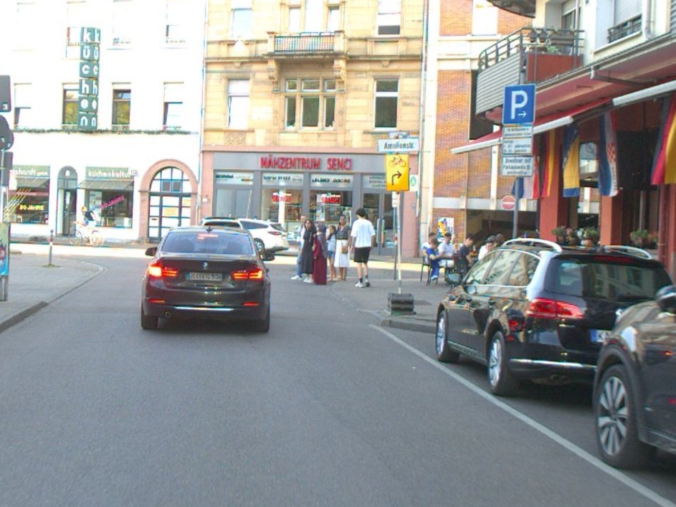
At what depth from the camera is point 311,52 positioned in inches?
2072

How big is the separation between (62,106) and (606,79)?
139ft

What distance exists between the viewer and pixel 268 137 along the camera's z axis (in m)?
54.2

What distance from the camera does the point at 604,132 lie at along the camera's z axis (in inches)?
877

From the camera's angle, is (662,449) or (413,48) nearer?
(662,449)

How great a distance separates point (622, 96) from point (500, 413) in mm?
10105

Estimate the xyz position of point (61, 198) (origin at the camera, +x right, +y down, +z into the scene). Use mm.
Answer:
(-14018, -2656, 57760)

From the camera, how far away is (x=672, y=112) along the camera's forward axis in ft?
61.7

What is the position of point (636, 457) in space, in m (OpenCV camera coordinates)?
(2.03, 1.32, 8.09)

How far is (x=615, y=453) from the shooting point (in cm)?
833

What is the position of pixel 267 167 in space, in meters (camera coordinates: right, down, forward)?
(-3.29, -3.84, 54.11)

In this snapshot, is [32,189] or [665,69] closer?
[665,69]

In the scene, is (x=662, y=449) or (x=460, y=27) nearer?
(x=662, y=449)

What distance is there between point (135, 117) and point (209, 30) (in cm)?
549

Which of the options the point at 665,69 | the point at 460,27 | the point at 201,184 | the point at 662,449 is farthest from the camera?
the point at 201,184

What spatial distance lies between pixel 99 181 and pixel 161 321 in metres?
41.9

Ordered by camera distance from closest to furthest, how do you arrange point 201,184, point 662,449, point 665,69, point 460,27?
1. point 662,449
2. point 665,69
3. point 460,27
4. point 201,184

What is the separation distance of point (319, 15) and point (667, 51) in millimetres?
37755

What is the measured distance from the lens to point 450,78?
170 ft

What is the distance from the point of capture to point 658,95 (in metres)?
18.2

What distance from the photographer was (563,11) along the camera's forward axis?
25999 mm

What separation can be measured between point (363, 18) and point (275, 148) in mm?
6977

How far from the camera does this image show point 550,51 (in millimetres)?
25909
